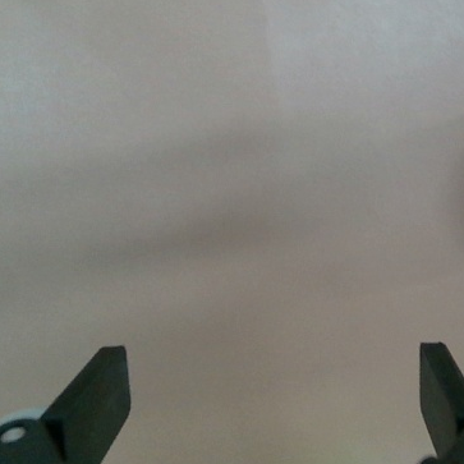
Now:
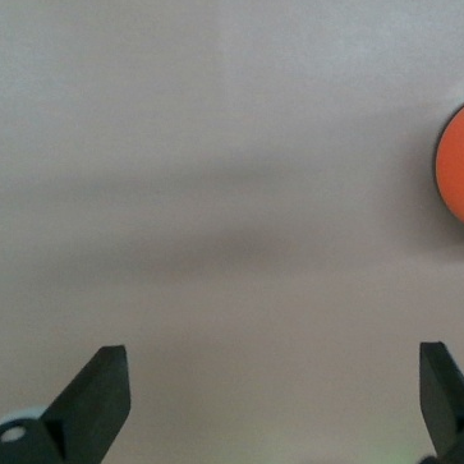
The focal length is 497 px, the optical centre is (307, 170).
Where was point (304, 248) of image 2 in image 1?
[375, 264]
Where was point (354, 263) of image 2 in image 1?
[426, 274]
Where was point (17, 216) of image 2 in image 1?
[87, 259]
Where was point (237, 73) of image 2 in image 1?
[292, 96]
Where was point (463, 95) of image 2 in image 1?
out of view
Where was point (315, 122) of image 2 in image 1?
[375, 137]
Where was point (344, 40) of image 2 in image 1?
[398, 51]
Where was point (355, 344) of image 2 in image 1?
hidden
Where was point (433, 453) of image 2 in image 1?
on the gripper
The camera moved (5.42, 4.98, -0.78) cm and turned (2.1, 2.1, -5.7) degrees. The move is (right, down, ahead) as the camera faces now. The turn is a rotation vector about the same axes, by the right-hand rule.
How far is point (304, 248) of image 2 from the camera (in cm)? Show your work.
In image 1: (375, 264)
Lens distortion: small
With the camera's turn undone = (375, 264) rotated by (-2.1, -2.1, 5.7) degrees = (346, 288)
Shift in x = 346 - 304 = 42 px
Pixels from centre = 346 - 307 = 39 px
Depth = (focal length * move right - pixels from centre * move ahead) / shift = (497 * 5.42 - 39 * (-0.78)) / 42 = (2693.74 - (-30.42)) / 42 = 2724.16 / 42 = 64.9 cm
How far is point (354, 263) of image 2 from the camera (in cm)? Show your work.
In image 1: (426, 274)
Lens distortion: small
With the camera's turn undone = (426, 274) rotated by (-2.1, -2.1, 5.7) degrees = (396, 303)
Shift in x = 396 - 354 = 42 px
Pixels from centre = 396 - 307 = 89 px
Depth = (focal length * move right - pixels from centre * move ahead) / shift = (497 * 5.42 - 89 * (-0.78)) / 42 = (2693.74 - (-69.42)) / 42 = 2763.16 / 42 = 65.8 cm
